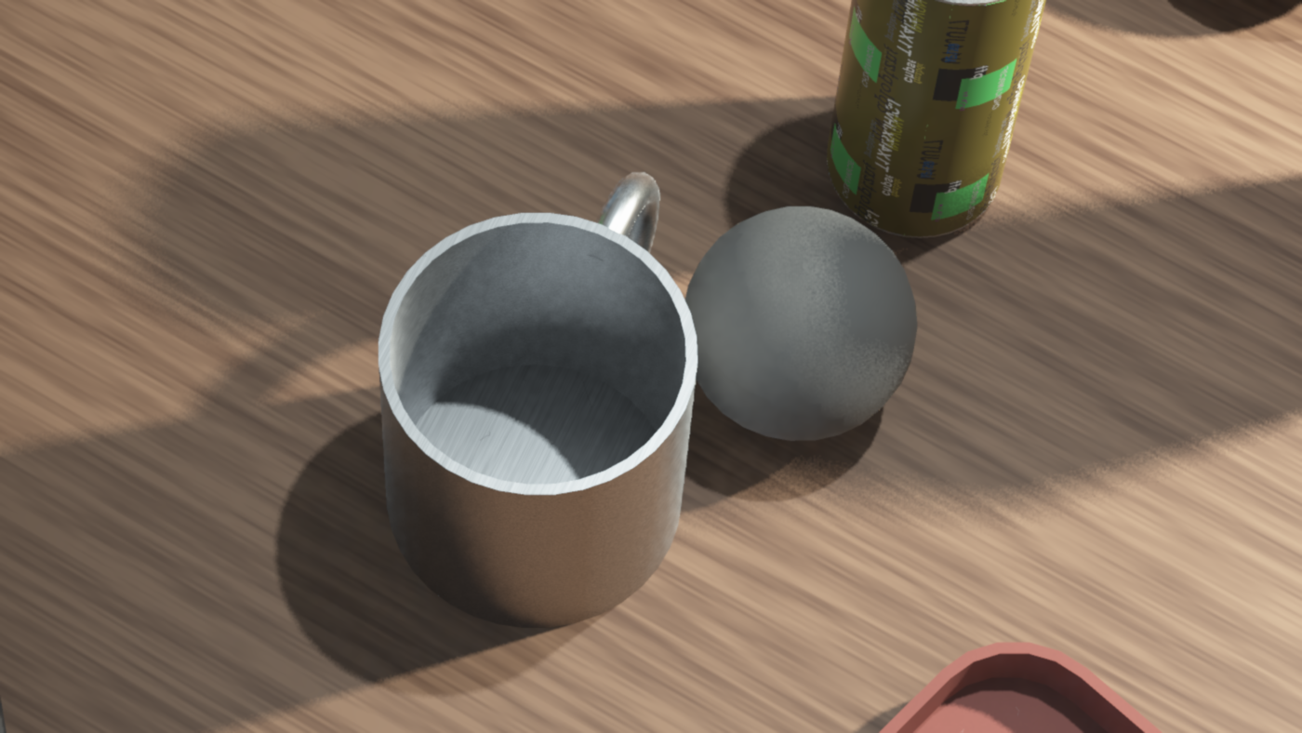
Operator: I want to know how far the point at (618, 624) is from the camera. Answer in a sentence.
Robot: From the look of it, the point at (618, 624) is 39.8 in from the camera.
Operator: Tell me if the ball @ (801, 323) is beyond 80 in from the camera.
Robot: no
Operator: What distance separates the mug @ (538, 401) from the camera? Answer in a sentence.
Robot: In this image, the depth of the mug @ (538, 401) is roughly 40.8 in.
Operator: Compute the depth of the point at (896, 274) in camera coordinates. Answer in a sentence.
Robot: The range from the camera to the point at (896, 274) is 39.5 in.
